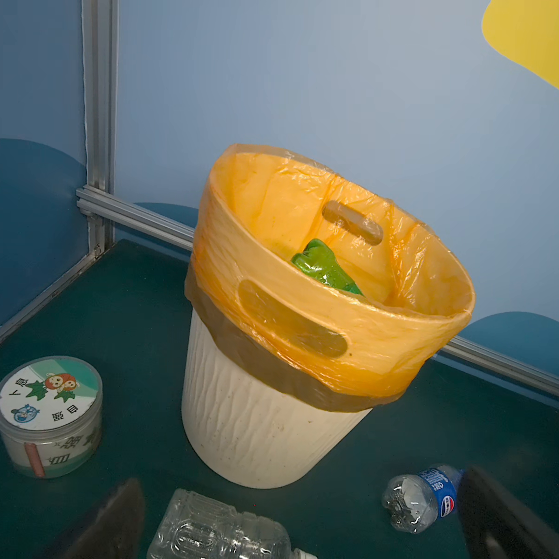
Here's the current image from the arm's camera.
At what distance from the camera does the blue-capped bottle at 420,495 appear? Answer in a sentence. Measured from the camera, the blue-capped bottle at 420,495 is 39.3 centimetres away.
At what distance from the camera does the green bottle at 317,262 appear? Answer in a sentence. Measured from the camera, the green bottle at 317,262 is 35.6 centimetres away.
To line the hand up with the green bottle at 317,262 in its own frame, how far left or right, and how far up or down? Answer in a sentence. The in-plane displacement from the gripper axis to the green bottle at 317,262 amounts to 2.6 centimetres right and 3.7 centimetres down.
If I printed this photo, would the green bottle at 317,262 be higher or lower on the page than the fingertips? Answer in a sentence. In the photo, the green bottle at 317,262 appears higher than the fingertips.
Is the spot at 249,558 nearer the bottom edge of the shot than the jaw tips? Yes.
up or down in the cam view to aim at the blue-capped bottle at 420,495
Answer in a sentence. To point right at the blue-capped bottle at 420,495, the image-frame shift for the gripper is down.
